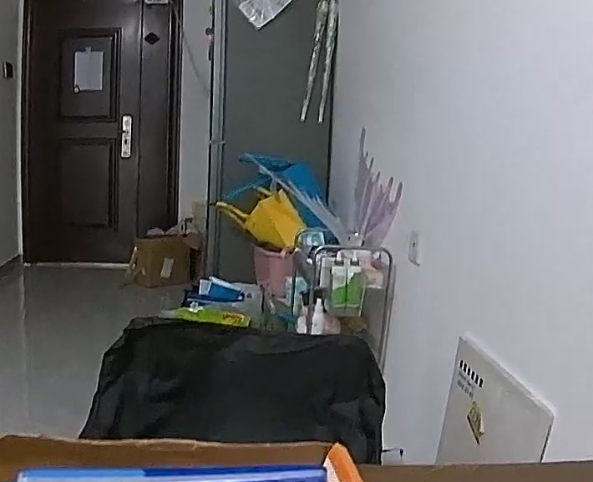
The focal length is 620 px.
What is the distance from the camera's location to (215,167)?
282.6cm

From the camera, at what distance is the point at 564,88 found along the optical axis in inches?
39.30

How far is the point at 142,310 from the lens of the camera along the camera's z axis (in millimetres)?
3469

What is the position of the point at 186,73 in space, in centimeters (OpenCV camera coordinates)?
(-76.4, -124.7, 444.4)

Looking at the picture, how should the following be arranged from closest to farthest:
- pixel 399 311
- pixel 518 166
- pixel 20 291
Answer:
pixel 518 166
pixel 399 311
pixel 20 291

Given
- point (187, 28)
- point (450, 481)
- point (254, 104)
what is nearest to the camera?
point (450, 481)

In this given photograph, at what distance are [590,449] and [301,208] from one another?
5.735 feet

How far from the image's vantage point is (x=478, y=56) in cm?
133.2

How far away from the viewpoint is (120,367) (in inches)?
40.85

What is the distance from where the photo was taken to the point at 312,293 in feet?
6.273

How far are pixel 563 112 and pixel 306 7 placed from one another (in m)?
2.001

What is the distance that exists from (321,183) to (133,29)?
7.611 ft

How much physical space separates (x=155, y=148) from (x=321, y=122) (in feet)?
6.529

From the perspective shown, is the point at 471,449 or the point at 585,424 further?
the point at 471,449

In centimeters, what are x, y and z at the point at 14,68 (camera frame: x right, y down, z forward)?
(-197.9, -133.8, 411.1)

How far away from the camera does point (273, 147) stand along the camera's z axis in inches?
112.34

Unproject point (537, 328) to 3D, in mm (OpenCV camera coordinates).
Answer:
(439, 140, 1058)

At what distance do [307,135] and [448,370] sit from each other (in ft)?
5.456

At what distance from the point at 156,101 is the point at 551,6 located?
3.780 meters

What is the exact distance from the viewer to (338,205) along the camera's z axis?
8.808ft

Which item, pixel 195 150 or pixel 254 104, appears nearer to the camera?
pixel 254 104

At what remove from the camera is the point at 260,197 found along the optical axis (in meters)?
2.641
